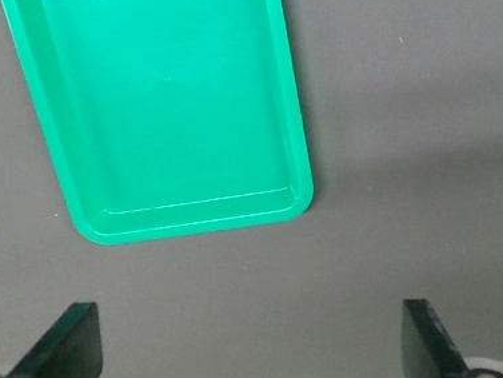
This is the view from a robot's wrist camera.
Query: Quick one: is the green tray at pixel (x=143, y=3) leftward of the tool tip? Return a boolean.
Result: true
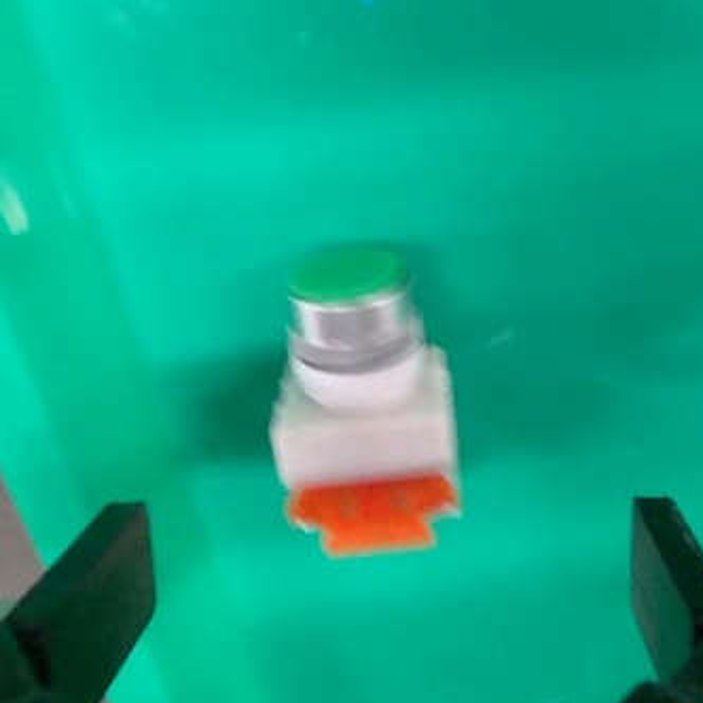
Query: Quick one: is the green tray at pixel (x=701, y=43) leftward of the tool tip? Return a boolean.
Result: false
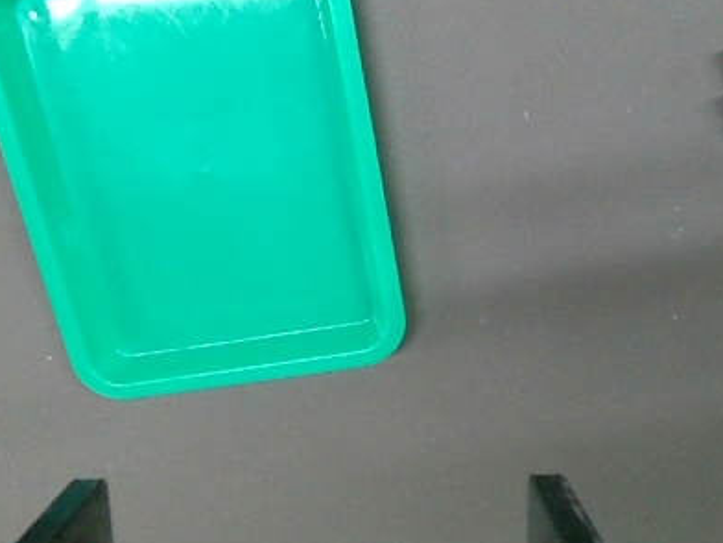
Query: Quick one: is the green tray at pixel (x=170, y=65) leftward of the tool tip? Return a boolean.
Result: true
